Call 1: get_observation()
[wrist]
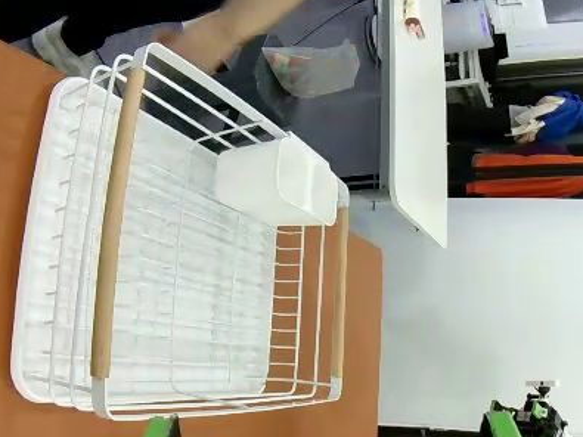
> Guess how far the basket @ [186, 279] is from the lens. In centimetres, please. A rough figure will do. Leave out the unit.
64
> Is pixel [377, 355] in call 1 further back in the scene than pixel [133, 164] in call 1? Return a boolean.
true
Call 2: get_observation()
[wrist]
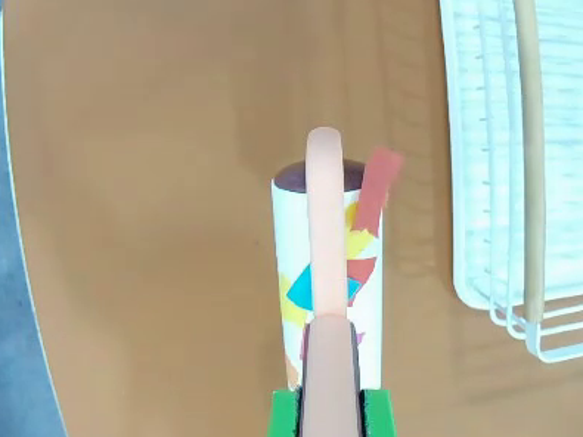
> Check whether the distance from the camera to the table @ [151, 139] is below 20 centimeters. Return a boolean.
false
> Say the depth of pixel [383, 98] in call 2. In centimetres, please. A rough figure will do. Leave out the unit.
43
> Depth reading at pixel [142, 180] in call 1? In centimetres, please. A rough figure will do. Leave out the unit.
59
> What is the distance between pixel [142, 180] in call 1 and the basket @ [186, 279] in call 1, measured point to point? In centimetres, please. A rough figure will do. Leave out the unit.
13
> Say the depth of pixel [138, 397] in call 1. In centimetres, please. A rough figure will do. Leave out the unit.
54
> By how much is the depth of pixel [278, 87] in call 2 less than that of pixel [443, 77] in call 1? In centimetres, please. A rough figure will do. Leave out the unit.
142
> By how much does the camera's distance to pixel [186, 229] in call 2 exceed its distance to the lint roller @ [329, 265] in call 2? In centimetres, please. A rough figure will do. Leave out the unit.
26
